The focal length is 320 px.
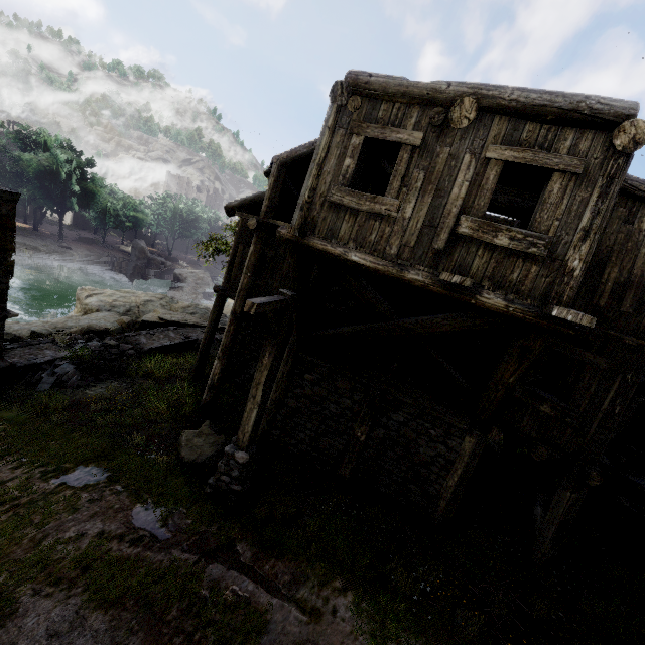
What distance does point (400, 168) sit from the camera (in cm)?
555

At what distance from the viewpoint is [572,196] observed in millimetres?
4746

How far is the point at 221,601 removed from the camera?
4.90 meters

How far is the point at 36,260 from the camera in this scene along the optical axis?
34.7 meters

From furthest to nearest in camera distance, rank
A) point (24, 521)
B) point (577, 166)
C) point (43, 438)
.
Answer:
1. point (43, 438)
2. point (24, 521)
3. point (577, 166)

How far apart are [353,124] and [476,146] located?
2.13 meters

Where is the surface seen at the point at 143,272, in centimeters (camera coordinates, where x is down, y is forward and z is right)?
(-763, 4931, -2735)

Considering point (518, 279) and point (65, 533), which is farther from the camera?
point (65, 533)

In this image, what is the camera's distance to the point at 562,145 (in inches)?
188

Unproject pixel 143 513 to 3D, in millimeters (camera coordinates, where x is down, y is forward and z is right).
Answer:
(3579, 6043, -3352)

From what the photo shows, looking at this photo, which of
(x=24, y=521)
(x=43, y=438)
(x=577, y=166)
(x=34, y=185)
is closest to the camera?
(x=577, y=166)

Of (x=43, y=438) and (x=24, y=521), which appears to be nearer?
(x=24, y=521)

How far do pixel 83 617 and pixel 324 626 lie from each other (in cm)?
335

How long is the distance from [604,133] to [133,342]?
749 inches

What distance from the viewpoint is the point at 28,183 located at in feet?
132

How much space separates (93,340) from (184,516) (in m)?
13.4

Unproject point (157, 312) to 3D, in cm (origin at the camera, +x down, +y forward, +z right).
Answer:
(-68, 2283, -1166)

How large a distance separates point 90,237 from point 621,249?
65614mm

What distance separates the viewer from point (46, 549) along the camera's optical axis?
5.08 meters

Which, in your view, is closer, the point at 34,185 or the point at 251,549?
the point at 251,549

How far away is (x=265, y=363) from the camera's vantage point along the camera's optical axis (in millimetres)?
6535

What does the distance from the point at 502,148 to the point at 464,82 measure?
51.2 inches

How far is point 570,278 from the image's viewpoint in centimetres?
475
